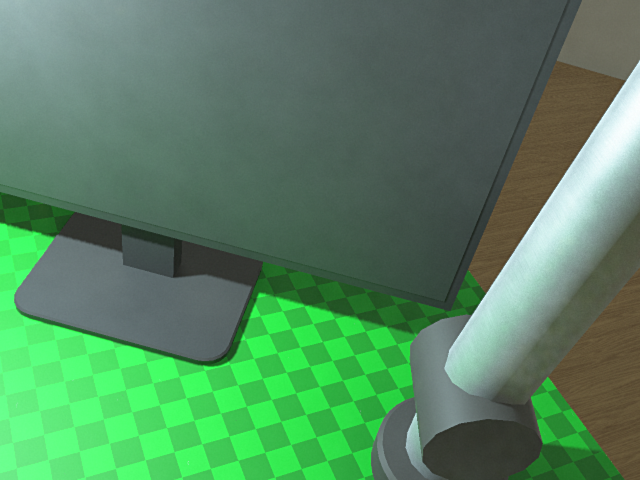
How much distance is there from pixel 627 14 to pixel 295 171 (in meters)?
2.31

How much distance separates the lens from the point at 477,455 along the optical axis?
54.2 centimetres

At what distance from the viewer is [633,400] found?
1558 mm

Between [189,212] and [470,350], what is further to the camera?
[189,212]

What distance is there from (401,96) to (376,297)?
0.981ft

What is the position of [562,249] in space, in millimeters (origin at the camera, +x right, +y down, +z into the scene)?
(146, 6, 434)

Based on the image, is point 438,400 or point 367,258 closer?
point 438,400

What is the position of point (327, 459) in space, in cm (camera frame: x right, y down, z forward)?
(0.7, 19.5, 64.2)

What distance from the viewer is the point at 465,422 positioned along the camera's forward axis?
1.677 feet

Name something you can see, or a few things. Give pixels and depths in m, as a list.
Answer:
- monitor (259, 149): 0.612 m

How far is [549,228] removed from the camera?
0.44 metres

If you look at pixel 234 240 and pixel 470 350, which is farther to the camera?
pixel 234 240

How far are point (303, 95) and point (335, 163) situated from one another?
0.219 ft

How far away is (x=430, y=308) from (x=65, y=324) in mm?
380

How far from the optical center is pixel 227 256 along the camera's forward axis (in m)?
0.79

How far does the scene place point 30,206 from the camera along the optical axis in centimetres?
81.4

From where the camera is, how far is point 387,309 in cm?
78.5

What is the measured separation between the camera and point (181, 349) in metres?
0.69
